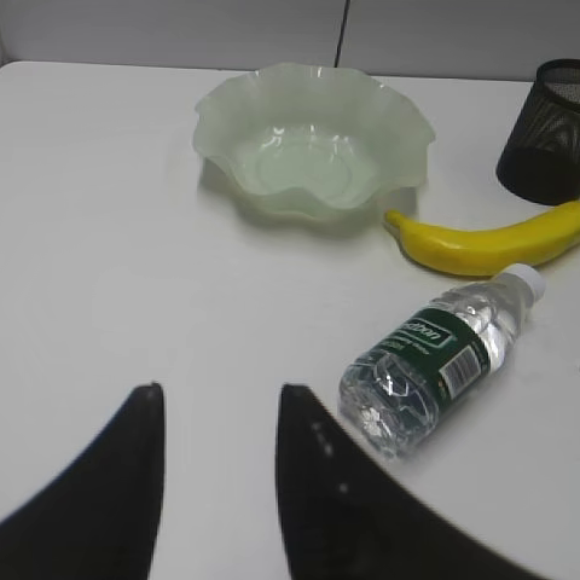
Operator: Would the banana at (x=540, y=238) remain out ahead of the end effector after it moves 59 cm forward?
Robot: No.
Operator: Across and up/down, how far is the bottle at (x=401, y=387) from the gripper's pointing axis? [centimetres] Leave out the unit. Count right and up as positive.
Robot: (10.2, -10.1)
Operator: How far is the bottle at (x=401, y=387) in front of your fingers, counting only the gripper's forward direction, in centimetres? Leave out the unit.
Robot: 18.0
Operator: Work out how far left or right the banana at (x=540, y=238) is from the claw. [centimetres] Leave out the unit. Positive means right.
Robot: 25.8
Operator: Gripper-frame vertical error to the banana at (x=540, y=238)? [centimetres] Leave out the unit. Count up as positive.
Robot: -7.3
